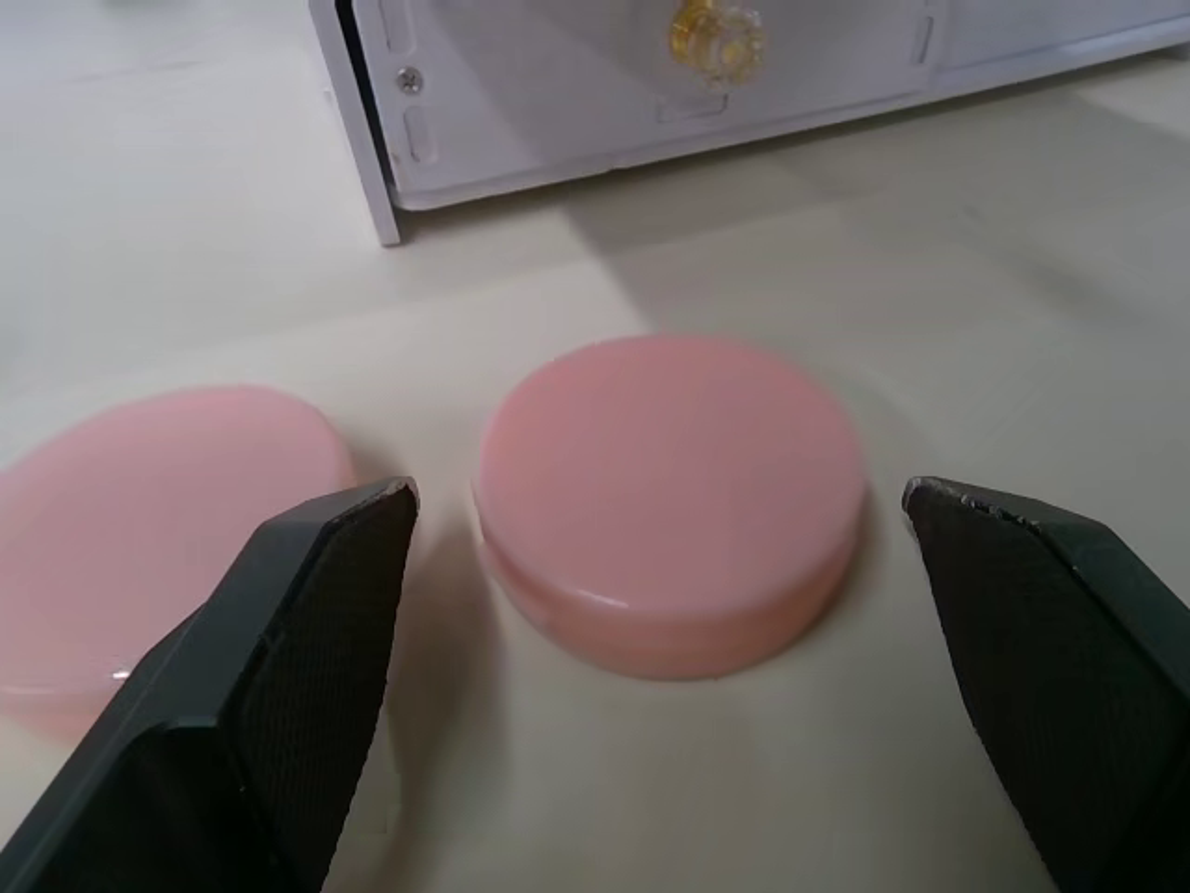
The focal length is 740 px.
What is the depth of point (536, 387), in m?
0.116
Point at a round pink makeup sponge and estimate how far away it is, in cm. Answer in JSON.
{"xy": [672, 482], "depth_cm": 10.4}
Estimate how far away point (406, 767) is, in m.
0.091
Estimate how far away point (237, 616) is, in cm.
6.2
